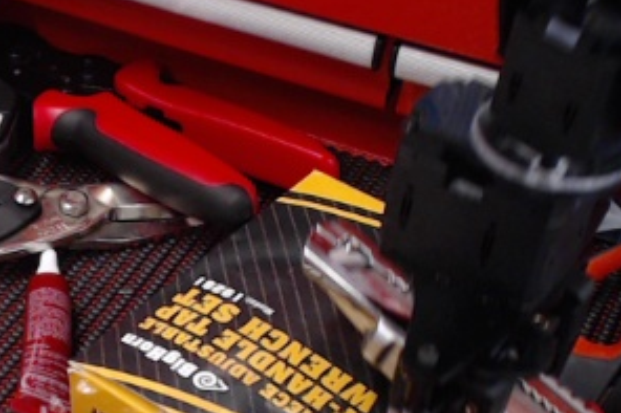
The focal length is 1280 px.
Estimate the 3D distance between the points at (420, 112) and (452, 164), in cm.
1.6
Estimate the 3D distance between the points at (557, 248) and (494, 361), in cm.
4.6
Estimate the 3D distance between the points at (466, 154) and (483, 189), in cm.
1.0
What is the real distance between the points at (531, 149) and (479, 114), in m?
0.019
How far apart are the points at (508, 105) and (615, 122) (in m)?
0.025
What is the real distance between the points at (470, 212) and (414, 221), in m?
0.018
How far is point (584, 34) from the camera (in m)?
0.283
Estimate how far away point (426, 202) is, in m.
0.333
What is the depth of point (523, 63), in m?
0.297
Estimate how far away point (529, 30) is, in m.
0.291
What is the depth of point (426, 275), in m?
0.344
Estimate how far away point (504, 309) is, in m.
0.335
